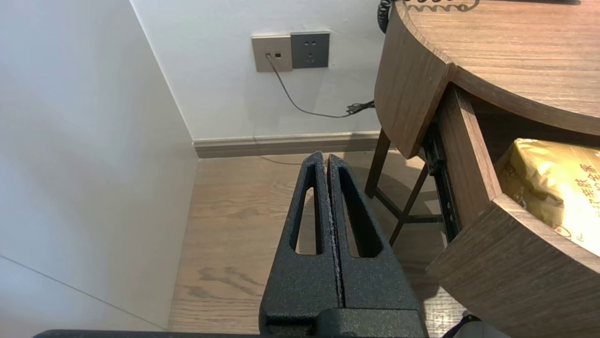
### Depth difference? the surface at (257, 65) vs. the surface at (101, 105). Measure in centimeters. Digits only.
20.8

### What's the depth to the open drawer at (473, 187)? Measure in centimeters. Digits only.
27.1

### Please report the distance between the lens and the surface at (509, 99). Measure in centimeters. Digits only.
27.0

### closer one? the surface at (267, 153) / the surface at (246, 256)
surface at (246, 256)

